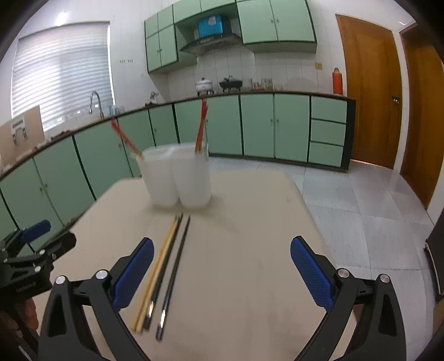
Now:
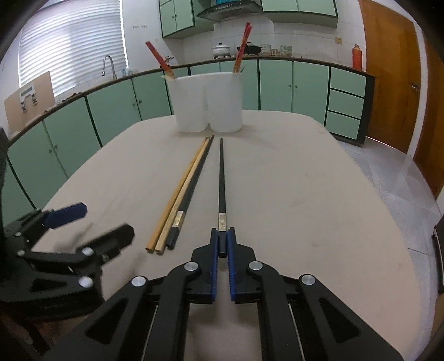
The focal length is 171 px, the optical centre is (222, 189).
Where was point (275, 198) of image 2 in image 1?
[226, 294]
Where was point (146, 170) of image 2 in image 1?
[125, 253]
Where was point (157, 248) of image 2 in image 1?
[137, 329]
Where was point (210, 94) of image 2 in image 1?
[176, 174]
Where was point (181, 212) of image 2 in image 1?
[152, 303]
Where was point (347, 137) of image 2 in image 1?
[331, 166]
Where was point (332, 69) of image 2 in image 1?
[312, 98]
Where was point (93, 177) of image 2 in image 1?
[82, 249]
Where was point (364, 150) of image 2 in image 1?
[349, 176]
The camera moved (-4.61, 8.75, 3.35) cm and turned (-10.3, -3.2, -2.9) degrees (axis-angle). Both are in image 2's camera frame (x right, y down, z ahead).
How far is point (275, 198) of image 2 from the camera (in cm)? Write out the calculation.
In image 1: (226, 294)
Lens distortion: too large to triangulate
Depth ≈ 17.5 cm
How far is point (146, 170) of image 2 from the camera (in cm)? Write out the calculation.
In image 1: (125, 253)
Lens distortion: too large to triangulate
Depth ≈ 24.6 cm
